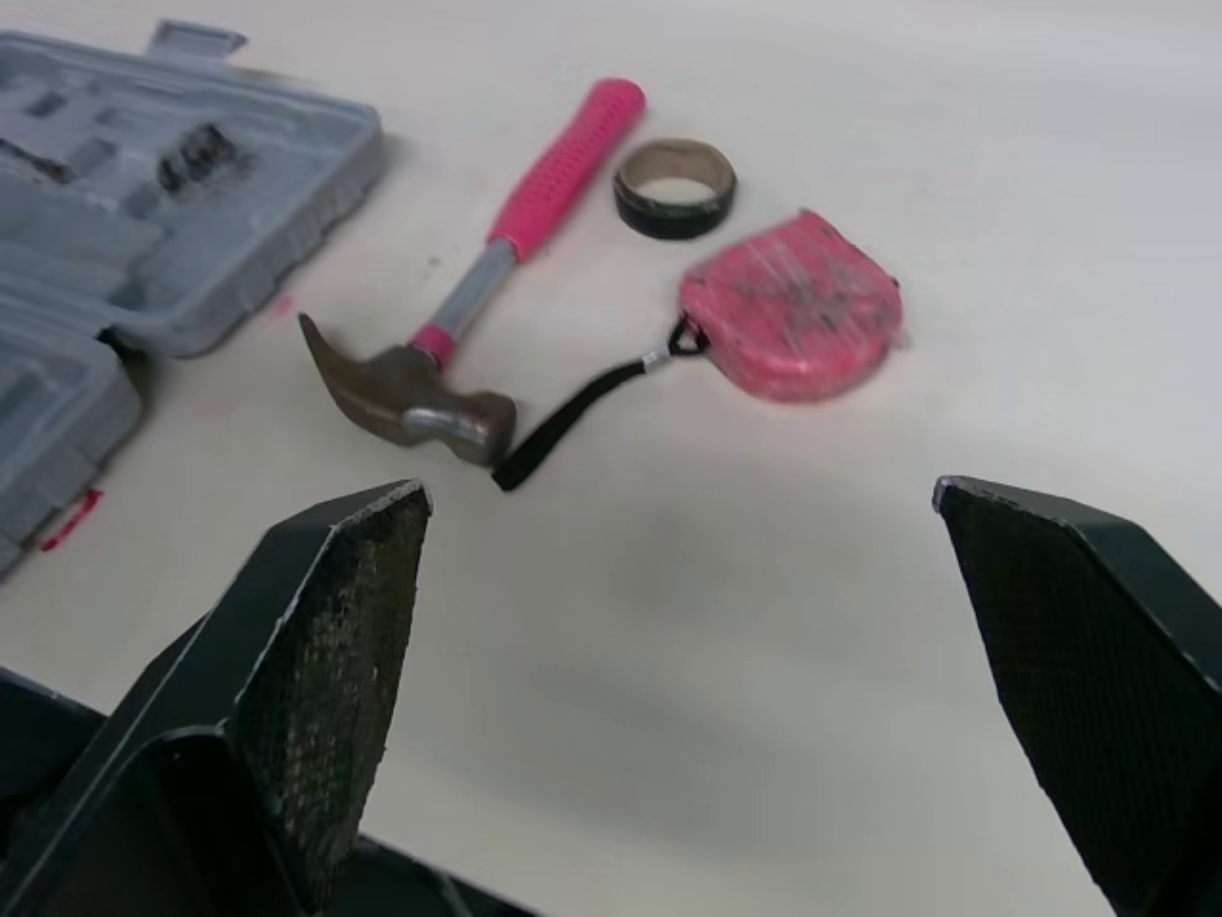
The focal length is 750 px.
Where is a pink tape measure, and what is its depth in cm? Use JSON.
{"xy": [791, 310], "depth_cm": 21.9}
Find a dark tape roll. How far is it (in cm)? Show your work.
Pixel: (694, 161)
Edge pixels: (615, 190), (734, 190)
Size in the image = 734 − 615 = 119 px
Physical size ≈ 4.1 cm
Depth = focal length × physical size ÷ size in the image = 750 × 4.1 ÷ 119 = 25.8 cm
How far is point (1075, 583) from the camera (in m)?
0.072
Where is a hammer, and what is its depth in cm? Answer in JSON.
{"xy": [392, 392], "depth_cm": 20.8}
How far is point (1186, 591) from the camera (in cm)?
6.5
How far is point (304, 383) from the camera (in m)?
0.228
